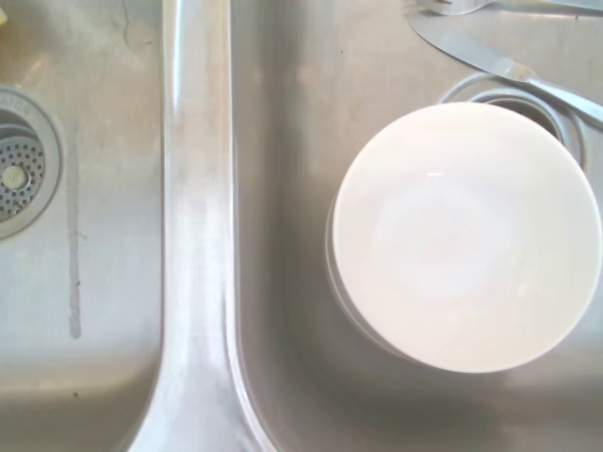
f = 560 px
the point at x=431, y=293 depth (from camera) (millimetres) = 336
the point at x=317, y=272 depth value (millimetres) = 425
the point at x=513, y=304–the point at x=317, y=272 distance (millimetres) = 146
